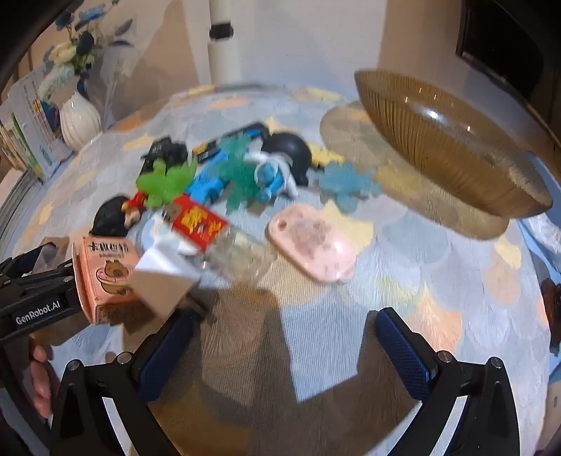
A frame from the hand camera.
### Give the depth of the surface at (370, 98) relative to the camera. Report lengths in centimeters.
approximately 12.4 cm

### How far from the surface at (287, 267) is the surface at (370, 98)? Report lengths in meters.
approximately 0.137 m

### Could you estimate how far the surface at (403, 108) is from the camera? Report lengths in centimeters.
approximately 9.5 cm

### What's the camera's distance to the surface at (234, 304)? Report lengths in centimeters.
approximately 11.0 cm

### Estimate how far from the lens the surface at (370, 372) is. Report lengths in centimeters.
approximately 8.8 cm

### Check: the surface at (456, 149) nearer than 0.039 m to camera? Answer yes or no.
no

